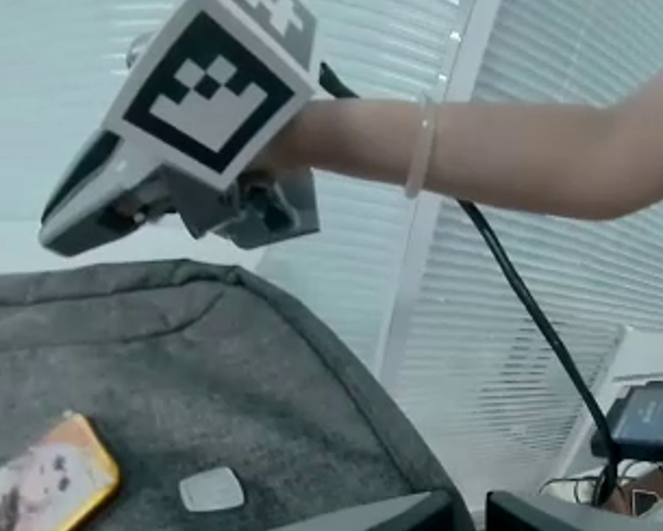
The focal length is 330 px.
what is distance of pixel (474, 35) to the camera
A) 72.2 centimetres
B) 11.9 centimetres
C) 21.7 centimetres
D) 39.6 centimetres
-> D)
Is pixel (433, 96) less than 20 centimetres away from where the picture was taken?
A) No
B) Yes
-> A)
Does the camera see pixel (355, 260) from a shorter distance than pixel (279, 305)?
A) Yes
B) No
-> B)
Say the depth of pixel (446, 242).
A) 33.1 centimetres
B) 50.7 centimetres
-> B)
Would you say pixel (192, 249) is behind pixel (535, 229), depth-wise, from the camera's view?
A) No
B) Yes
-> A)
